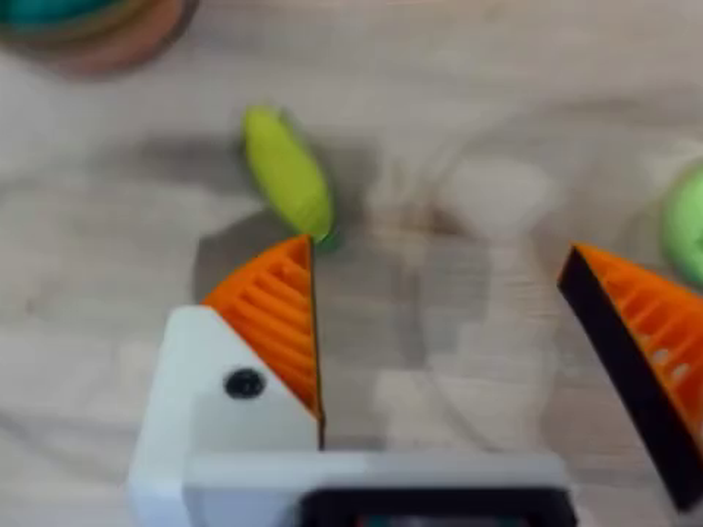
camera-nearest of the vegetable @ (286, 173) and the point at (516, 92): The vegetable @ (286, 173).
